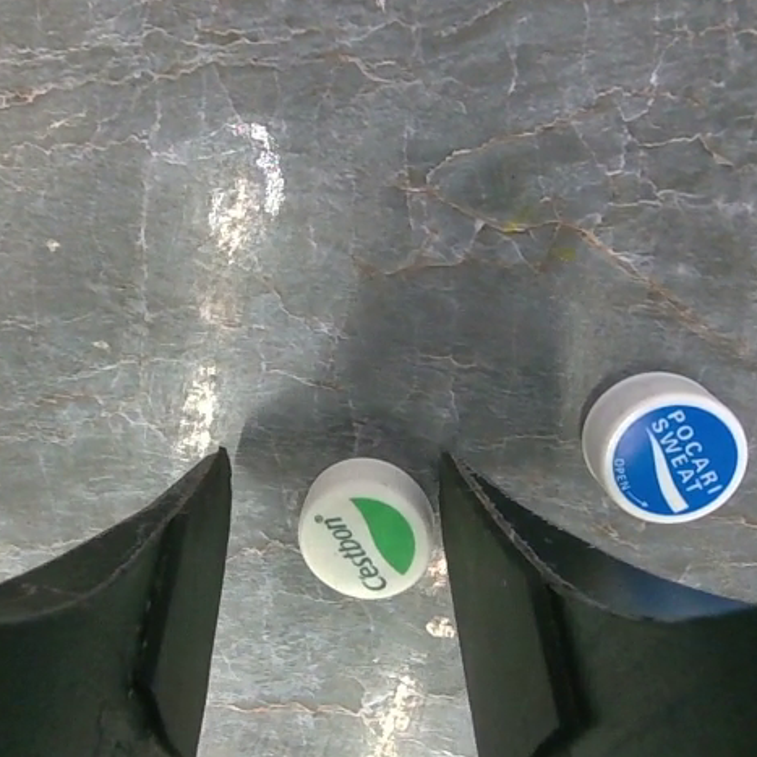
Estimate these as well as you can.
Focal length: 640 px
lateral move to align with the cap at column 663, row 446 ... 7cm right.
